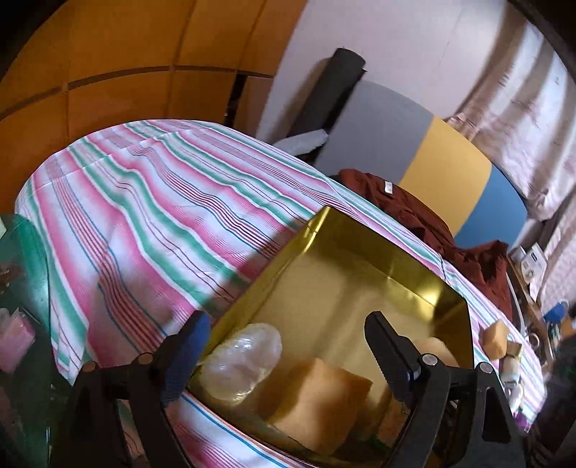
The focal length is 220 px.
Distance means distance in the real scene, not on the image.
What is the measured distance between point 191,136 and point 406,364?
1.821ft

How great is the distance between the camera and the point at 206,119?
2.646 ft

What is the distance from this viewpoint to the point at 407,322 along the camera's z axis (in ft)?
0.847

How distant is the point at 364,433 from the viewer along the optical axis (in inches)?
5.70

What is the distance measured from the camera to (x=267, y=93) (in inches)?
42.00

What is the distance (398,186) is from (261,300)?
34.55 inches

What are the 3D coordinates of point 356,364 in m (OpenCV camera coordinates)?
(0.073, 0.116, 0.197)

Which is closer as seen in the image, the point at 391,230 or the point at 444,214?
the point at 391,230

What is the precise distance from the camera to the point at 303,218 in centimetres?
34.2

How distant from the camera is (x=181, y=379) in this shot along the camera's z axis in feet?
0.231

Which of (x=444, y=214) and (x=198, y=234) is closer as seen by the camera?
(x=198, y=234)

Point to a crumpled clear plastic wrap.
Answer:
(245, 356)

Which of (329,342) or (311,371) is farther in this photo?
(329,342)

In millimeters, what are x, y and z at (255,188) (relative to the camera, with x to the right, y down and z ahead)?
(-50, -105, 355)

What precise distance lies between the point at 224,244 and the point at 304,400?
0.190m

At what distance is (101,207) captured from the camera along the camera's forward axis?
0.221 m

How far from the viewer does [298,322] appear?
0.214m

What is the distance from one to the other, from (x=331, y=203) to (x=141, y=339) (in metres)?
0.361
